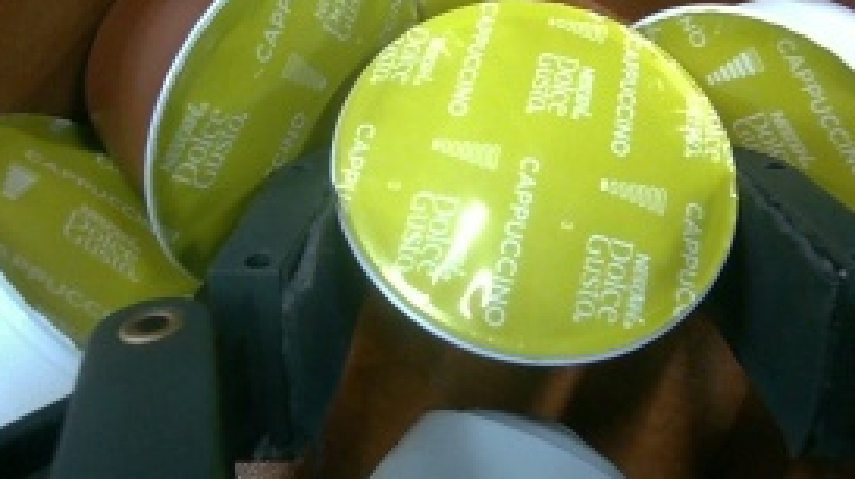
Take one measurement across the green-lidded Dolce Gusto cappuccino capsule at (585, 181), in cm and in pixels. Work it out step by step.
Real size ≈ 4.7 cm
Opposite edges: (333, 181), (734, 181)
Apparent size = 734 − 333 = 401 px
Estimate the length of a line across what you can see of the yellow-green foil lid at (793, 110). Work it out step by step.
Real size ≈ 1.5 cm
Opposite edges: (767, 153), (828, 54)
Apparent size = √((828 − 767)² + (153 − 54)²) = 116 px
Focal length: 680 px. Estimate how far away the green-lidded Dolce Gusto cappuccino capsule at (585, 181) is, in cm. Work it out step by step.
Depth = focal length × real size / apparent size = 680 × 4.7 / 401 = 8.0 cm
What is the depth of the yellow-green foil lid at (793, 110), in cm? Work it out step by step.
Depth = focal length × real size / apparent size = 680 × 1.5 / 116 = 8.8 cm
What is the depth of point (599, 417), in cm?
11.9
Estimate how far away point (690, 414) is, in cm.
12.0
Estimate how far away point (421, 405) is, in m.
0.116
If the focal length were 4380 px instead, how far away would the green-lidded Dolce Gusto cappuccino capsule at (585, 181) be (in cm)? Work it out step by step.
Depth = focal length × real size / apparent size = 4380 × 4.7 / 401 = 51.3 cm
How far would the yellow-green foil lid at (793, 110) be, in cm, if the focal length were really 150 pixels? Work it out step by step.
Depth = focal length × real size / apparent size = 150 × 1.5 / 116 = 1.9 cm
